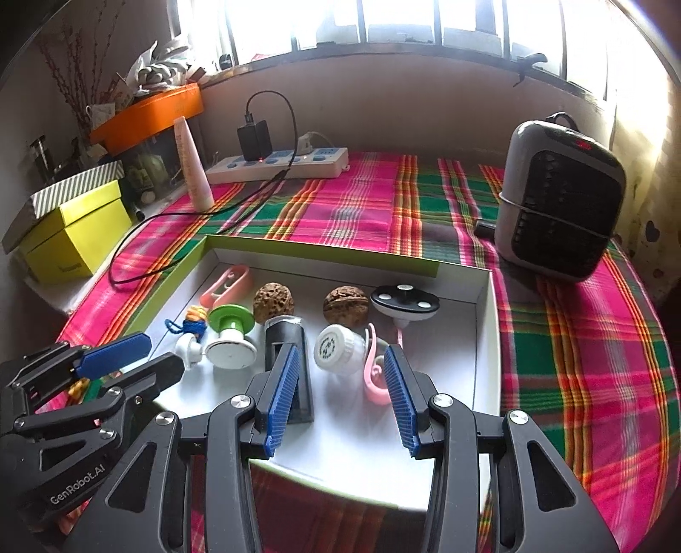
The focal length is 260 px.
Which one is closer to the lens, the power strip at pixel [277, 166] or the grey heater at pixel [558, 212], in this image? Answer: the grey heater
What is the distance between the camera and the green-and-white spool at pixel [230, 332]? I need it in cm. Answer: about 15.3 cm
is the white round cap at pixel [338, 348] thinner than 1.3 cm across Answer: no
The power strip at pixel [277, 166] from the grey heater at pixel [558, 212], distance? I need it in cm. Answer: about 36.8 cm
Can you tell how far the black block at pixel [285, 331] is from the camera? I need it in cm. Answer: about 15.5 cm
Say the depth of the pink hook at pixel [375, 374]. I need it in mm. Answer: about 137 mm
